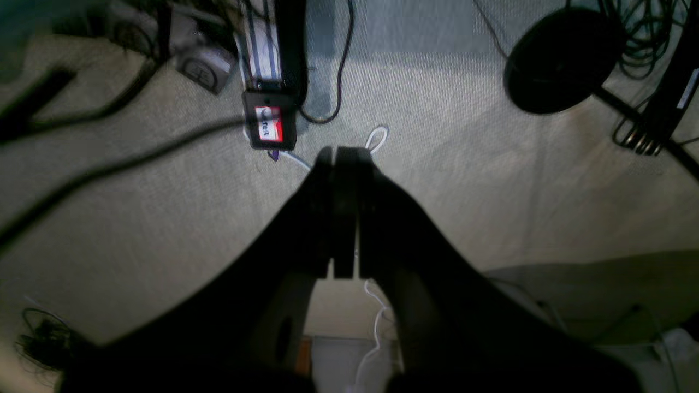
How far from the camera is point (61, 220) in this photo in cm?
55.8
